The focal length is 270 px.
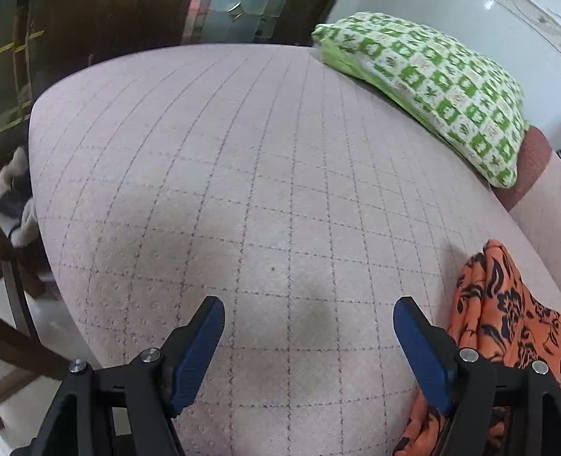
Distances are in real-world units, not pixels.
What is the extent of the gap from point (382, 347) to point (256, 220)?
12.5 centimetres

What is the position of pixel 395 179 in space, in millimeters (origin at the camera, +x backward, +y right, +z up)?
(-304, 137, 58)

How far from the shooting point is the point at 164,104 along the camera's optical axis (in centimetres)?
24.3

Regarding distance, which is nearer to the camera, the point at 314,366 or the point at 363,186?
the point at 314,366

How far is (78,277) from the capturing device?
126mm

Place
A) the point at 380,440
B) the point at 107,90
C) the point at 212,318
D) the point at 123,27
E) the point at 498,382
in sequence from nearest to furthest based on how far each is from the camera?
the point at 498,382 → the point at 212,318 → the point at 380,440 → the point at 107,90 → the point at 123,27

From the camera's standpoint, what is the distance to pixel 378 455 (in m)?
0.12

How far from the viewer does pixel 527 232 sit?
471 millimetres

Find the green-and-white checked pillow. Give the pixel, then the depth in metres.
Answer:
(433, 88), 0.406 metres

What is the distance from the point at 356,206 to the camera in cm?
24.4

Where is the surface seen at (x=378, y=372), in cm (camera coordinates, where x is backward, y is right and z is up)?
(-15.3, 6.2, -9.5)

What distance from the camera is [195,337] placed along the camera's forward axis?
8.2cm

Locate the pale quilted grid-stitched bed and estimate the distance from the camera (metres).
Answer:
(242, 190), 0.206 metres

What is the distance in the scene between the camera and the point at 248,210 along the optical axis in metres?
0.20

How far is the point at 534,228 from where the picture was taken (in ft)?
1.50

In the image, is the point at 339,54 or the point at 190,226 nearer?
the point at 190,226

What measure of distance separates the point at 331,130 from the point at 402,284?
0.20m

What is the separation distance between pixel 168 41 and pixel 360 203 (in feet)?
2.70

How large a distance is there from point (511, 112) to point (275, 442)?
656mm
